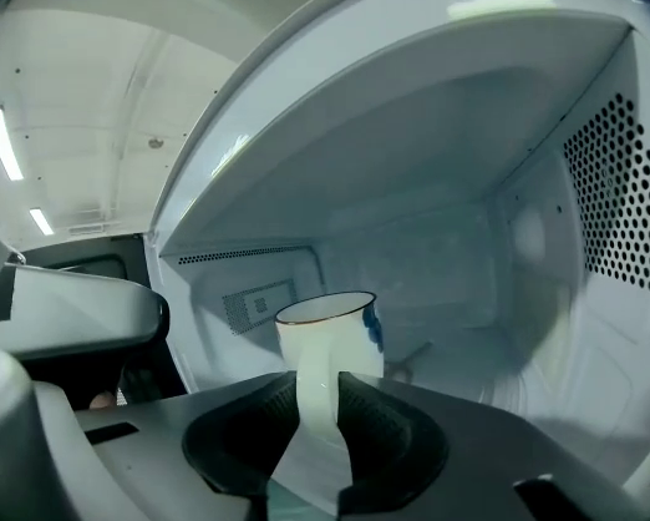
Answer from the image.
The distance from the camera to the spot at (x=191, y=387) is six inches.
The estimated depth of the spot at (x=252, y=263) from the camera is ten inches.
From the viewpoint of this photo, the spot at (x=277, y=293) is eleven inches away.
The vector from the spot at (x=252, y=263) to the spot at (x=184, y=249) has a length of four inches.
